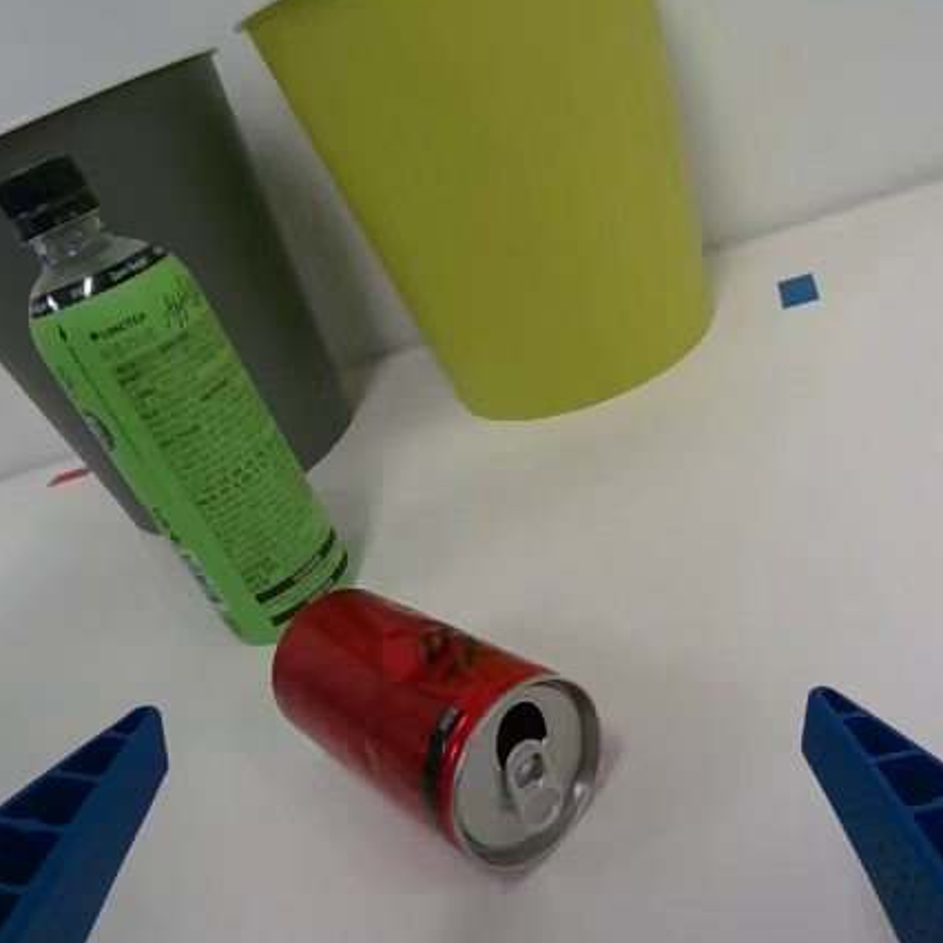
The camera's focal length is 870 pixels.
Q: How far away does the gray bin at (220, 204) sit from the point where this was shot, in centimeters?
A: Roughly 46.0 centimeters
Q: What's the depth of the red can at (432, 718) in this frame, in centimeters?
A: Roughly 22.5 centimeters
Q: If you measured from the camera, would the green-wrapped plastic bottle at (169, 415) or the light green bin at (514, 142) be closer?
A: The green-wrapped plastic bottle
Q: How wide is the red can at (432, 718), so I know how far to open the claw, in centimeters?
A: Roughly 5.0 centimeters
